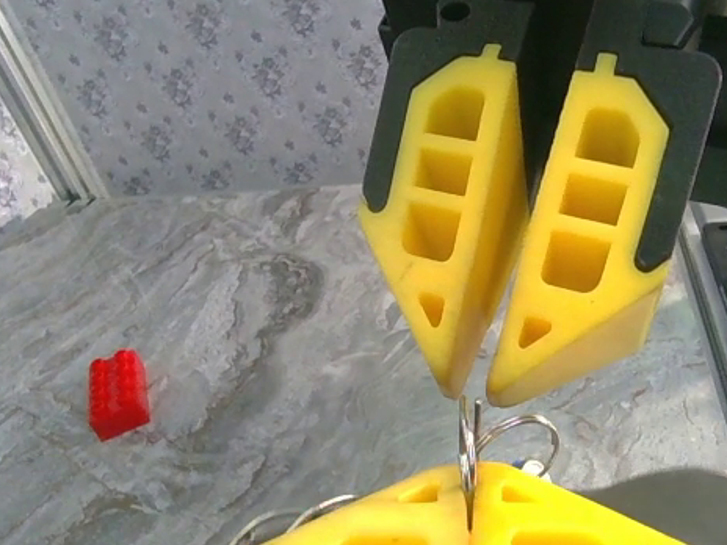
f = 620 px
1. I need the width of the red block seen at x=116, y=379. Report lengths in cm. Digits only.
3.5
2. How far away from the viewer does the red block seen at x=116, y=379 sit? Report lengths in cm. Digits only.
41.5
